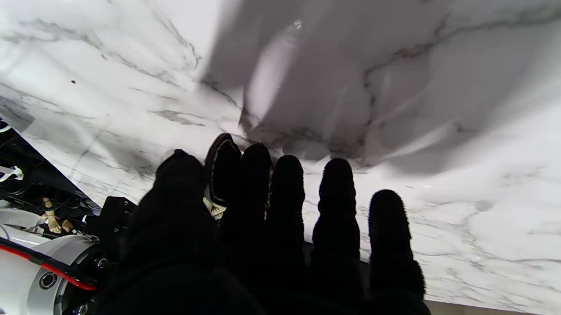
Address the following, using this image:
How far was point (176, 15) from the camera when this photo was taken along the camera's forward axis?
0.289 feet

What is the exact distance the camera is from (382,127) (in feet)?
0.353

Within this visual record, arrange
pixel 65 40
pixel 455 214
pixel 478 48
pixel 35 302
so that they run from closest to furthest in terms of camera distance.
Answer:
pixel 478 48 < pixel 65 40 < pixel 455 214 < pixel 35 302

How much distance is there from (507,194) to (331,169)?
0.093 meters

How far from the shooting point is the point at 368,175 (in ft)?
0.473

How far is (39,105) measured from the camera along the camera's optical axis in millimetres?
194

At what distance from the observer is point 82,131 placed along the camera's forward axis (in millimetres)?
216

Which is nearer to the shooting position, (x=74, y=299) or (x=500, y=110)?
(x=500, y=110)

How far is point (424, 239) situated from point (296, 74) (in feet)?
0.630

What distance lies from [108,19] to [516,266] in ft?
1.076

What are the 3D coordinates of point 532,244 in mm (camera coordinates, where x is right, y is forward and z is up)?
(176, 160, -53)

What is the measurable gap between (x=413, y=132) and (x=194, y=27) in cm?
10.0

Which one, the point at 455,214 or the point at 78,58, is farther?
the point at 455,214

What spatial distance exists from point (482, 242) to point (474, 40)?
17.6 centimetres

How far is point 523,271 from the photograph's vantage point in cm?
20.5

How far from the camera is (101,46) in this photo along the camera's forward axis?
11.3cm

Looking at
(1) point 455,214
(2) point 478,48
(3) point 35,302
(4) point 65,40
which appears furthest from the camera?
(3) point 35,302

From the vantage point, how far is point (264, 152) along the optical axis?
12.6 centimetres

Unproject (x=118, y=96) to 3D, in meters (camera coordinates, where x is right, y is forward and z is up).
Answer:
(-0.097, 0.147, 0.044)

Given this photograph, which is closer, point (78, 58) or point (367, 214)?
point (78, 58)

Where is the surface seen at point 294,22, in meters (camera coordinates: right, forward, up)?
(0.006, 0.079, 0.048)

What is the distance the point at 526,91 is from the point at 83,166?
0.426 metres

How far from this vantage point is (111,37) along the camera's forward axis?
10.7cm
